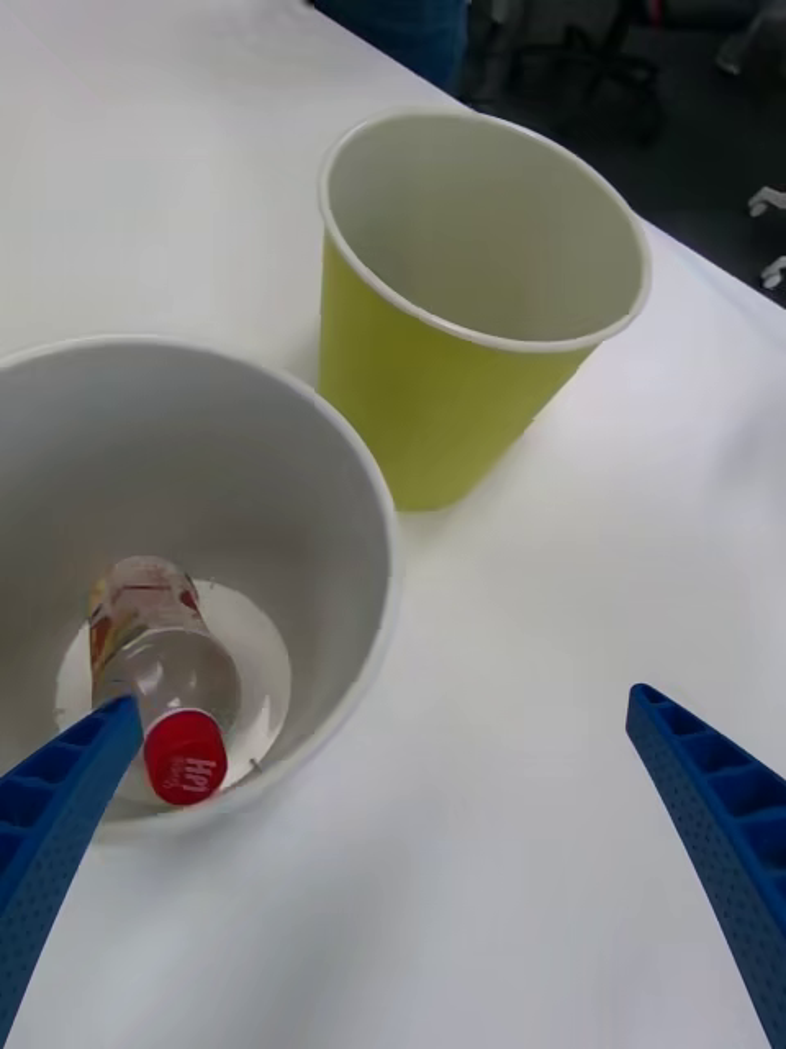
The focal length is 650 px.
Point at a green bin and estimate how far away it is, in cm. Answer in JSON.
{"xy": [460, 395], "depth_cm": 38.3}
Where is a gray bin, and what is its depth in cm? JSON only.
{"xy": [351, 541], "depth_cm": 31.0}
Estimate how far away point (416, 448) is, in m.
0.445
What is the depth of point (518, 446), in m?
0.592
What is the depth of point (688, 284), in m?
0.756
